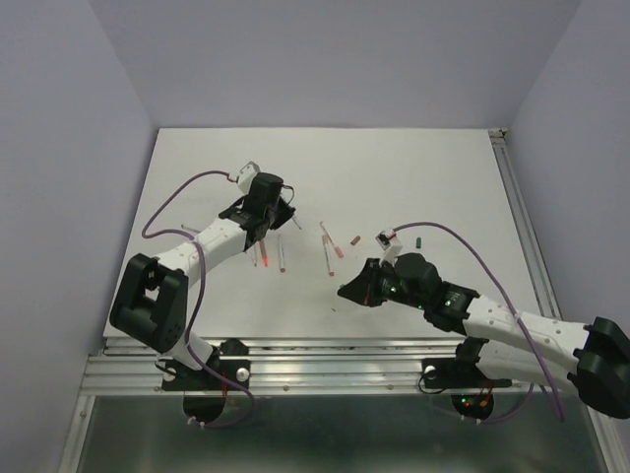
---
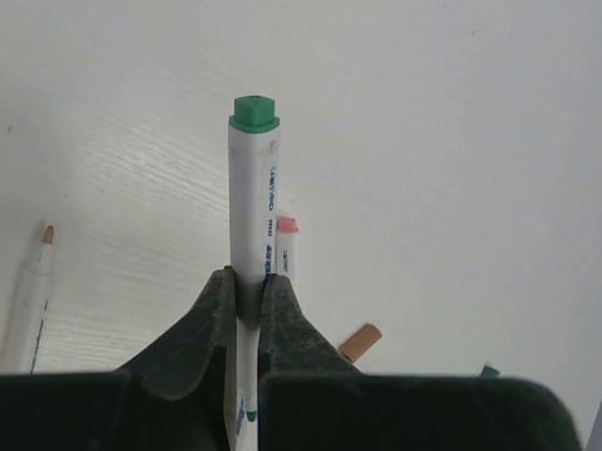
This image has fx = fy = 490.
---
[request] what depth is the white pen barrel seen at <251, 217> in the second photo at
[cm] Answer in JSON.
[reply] {"result_cm": 13.0}
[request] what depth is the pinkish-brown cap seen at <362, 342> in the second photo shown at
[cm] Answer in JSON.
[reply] {"result_cm": 32.9}
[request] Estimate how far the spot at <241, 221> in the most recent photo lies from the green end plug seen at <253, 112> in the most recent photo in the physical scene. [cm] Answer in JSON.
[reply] {"result_cm": 2.9}
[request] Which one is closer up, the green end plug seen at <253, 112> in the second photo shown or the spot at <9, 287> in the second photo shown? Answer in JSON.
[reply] {"result": "green end plug seen at <253, 112> in the second photo shown"}
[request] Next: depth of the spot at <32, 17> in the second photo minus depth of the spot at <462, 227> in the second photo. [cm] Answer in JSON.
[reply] {"result_cm": -19.7}
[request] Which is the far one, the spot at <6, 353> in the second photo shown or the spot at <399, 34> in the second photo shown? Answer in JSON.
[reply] {"result": "spot at <399, 34> in the second photo shown"}
